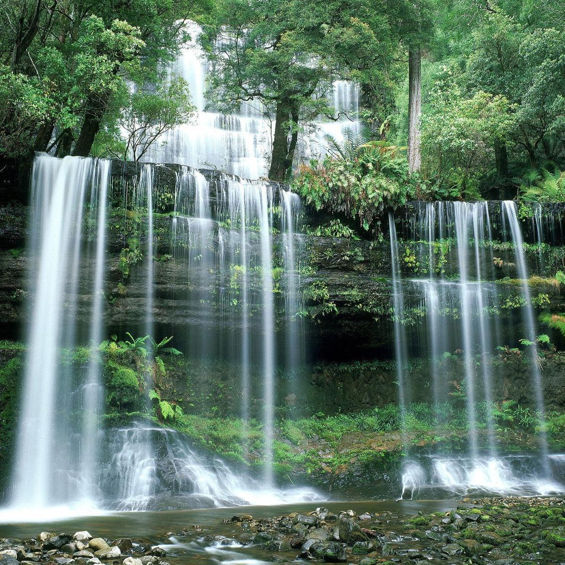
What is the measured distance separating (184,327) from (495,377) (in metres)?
8.60

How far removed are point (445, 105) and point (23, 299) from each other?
14414 mm

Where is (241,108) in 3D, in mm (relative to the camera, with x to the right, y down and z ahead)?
(-2101, -8949, 26312)

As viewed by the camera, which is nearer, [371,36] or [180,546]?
[180,546]

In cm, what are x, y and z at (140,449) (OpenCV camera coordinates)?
(-278, 326, 998)

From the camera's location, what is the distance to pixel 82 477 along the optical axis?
9547 millimetres

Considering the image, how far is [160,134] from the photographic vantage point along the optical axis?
18828mm

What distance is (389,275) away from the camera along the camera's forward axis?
13.9 metres

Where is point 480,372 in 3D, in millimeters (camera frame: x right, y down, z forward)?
(5466, 2482, 14117)

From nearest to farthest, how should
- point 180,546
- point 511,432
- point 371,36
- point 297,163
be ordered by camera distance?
point 180,546, point 511,432, point 371,36, point 297,163

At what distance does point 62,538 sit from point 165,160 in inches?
702

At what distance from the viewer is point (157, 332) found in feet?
41.7

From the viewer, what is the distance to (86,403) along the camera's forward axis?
35.0 ft

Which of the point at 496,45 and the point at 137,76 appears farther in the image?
the point at 496,45

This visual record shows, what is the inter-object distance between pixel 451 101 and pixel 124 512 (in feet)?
51.7

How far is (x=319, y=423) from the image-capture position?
13.1m

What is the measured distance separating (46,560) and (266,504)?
4.96 m

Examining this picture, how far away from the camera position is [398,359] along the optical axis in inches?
566

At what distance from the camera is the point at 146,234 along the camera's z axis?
39.9ft

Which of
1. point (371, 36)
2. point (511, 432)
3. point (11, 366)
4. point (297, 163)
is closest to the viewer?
point (11, 366)

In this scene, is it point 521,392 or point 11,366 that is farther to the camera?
point 521,392

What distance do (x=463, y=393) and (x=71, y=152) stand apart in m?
14.8

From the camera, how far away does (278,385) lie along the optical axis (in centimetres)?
1360
